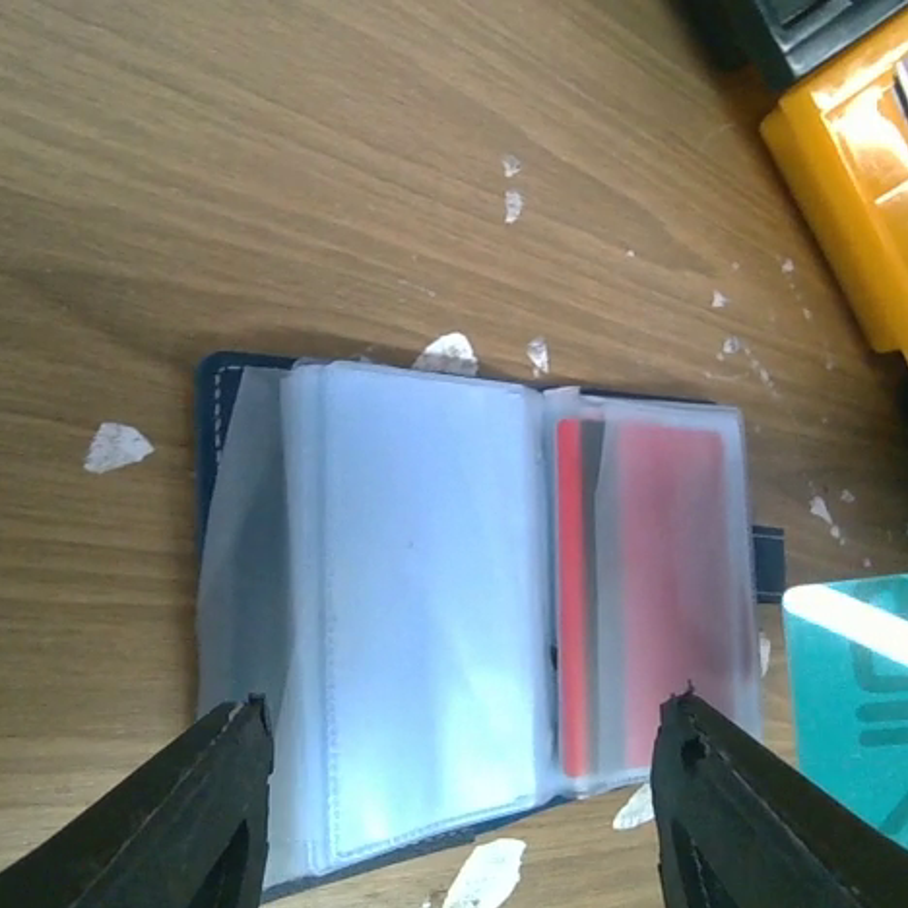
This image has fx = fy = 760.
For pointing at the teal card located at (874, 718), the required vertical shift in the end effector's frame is down.
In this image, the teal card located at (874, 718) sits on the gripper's right.
